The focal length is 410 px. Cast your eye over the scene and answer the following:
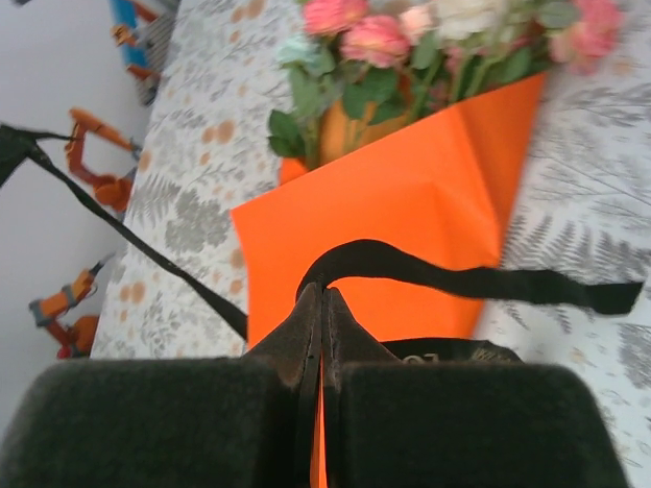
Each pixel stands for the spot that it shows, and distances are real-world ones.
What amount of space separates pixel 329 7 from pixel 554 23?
215mm

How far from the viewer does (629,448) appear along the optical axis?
29.3cm

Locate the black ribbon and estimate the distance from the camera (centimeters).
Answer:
[462, 275], 35.6 centimeters

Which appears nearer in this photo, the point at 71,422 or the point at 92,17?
the point at 71,422

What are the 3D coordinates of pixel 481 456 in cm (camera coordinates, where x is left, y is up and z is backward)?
(-1.1, -1.6, -3.0)

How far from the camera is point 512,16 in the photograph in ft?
1.07

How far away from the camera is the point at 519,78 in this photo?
34.1 cm

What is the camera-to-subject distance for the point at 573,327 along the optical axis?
0.33m

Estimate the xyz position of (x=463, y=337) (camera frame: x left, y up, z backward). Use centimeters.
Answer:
(-11.9, -8.0, -35.2)

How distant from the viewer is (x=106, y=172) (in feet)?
2.57

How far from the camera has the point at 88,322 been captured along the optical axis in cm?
80.3

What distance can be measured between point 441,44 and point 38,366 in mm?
840

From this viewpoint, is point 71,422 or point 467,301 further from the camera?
point 467,301

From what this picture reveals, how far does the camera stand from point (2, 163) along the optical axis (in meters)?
0.40

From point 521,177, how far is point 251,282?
0.989ft

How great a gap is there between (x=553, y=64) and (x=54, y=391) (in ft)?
1.44

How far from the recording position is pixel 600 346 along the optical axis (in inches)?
12.31

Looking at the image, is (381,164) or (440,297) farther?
(381,164)
